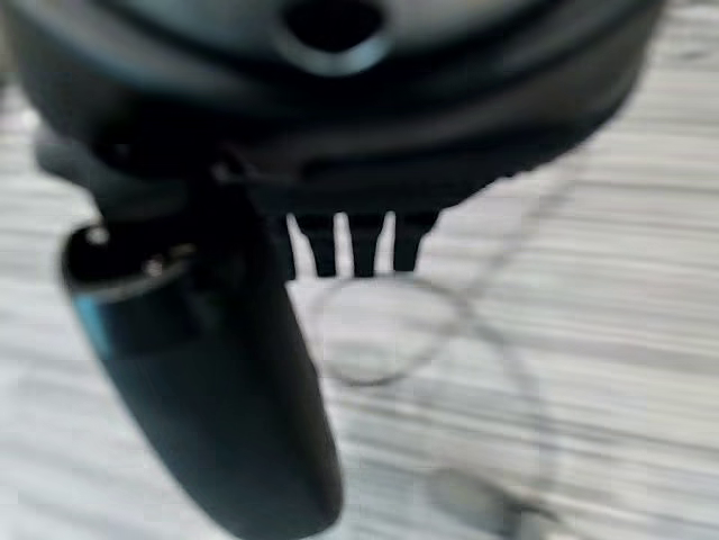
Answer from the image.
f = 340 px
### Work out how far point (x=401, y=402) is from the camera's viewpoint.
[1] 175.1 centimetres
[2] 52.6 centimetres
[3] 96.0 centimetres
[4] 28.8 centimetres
2

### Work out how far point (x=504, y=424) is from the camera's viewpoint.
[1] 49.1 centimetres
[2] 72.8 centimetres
1

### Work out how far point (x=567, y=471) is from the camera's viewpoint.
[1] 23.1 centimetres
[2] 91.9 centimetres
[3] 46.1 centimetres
3

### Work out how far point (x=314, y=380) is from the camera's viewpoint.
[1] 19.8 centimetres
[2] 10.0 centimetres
2

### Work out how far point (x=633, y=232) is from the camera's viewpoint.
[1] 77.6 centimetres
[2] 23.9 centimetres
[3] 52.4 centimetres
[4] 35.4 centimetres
3

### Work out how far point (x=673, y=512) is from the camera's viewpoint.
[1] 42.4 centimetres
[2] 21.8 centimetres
1

